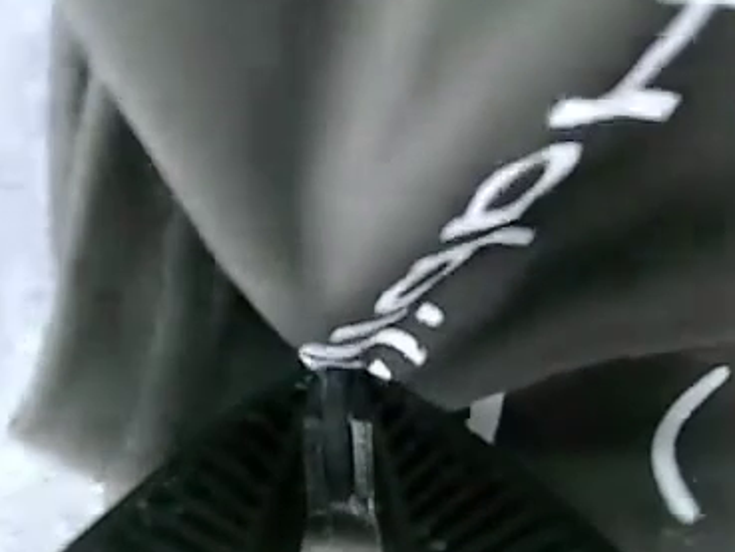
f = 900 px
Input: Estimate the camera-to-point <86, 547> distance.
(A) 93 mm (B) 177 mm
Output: (A) 93 mm
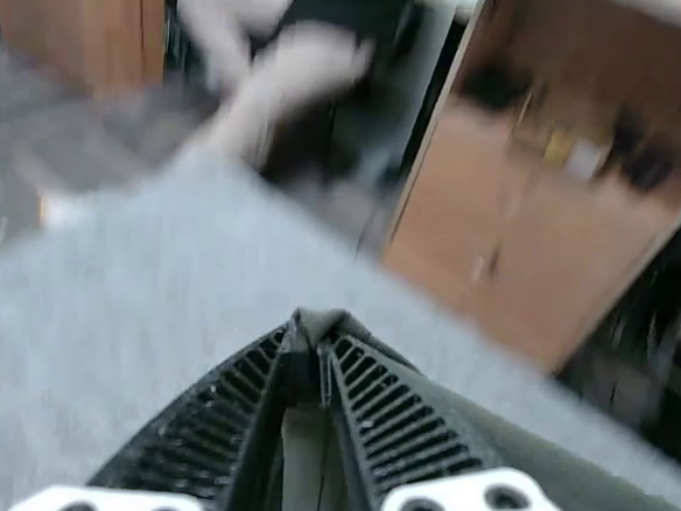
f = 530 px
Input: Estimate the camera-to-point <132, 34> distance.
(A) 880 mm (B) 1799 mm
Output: (B) 1799 mm
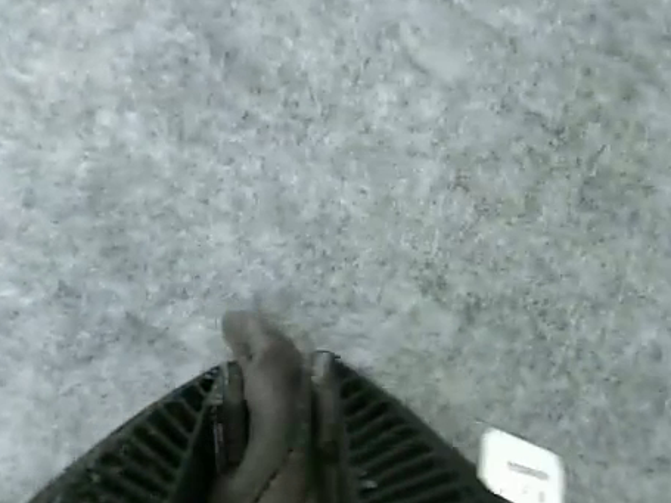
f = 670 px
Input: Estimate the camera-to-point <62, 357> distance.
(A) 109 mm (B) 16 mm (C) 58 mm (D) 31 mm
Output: (A) 109 mm
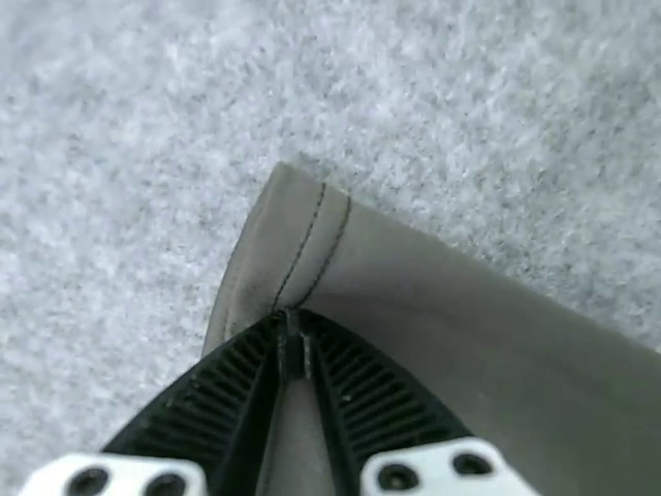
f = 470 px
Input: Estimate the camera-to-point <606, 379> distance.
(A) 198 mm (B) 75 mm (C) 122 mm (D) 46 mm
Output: (C) 122 mm
